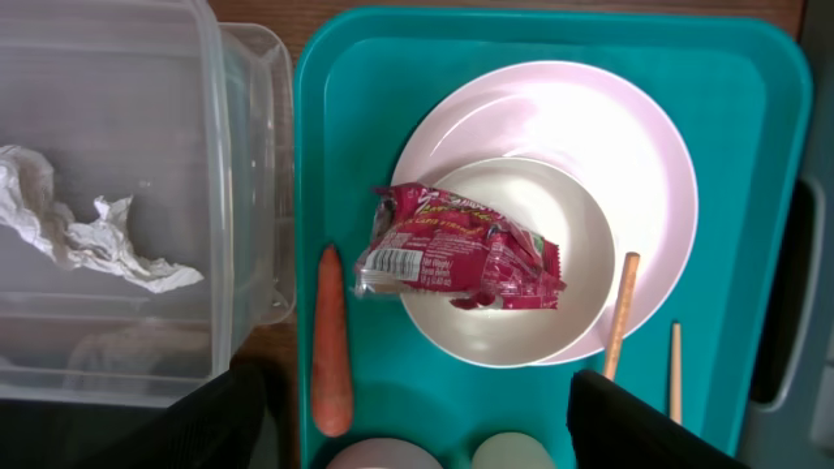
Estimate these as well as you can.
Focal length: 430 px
In this image, would the white napkin seen at (94, 246) be right or left of the white plate seen at (557, 112)?
[A] left
[B] right
=> A
Moving the orange carrot horizontally to reach the white napkin seen at (94, 246): right or left?
[A] right
[B] left
=> B
so is the red wrapper within 0.2 metres of the fingertips in a straight line or what?
[A] Yes
[B] No
=> A
Looking at this image, if the gripper moves 0.076 metres forward, will the fingertips travel beyond the white napkin seen at (94, 246)?
[A] No
[B] Yes
=> A
To land on the orange carrot, should the white plate seen at (557, 112) move up or down on screen?
[A] up
[B] down
=> B
The white plate seen at (557, 112) won't move. To reach it, does the white napkin seen at (94, 246) go up or down in the image?
[A] down
[B] up
=> B
